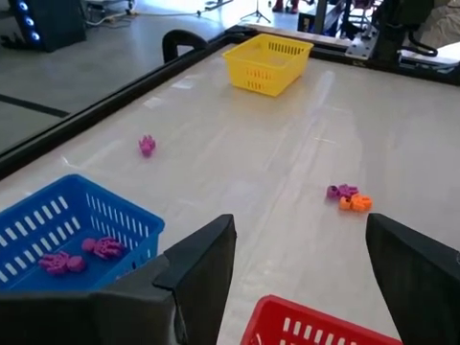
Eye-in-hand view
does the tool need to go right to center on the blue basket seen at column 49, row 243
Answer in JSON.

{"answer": false}

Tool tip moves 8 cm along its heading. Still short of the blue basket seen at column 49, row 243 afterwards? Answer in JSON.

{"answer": true}

